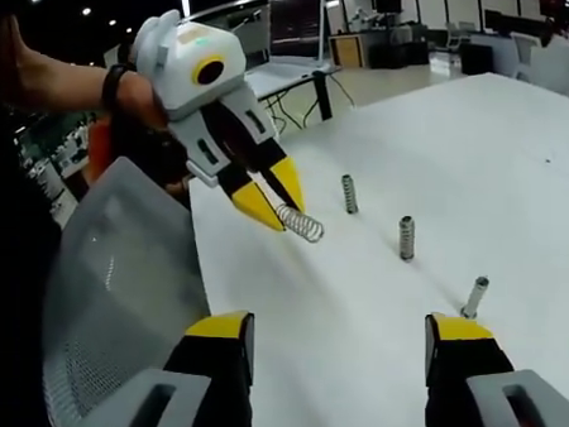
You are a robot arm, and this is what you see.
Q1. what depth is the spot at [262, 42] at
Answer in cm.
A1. 508.3 centimeters

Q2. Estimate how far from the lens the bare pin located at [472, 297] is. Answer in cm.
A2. 17.7 centimeters

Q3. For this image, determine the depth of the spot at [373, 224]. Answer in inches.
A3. 13.1 inches

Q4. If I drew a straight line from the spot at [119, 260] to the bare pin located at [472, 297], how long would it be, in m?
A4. 0.391 meters

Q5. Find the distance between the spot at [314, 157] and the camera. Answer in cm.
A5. 52.0 centimeters

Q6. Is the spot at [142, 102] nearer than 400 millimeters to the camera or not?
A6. yep

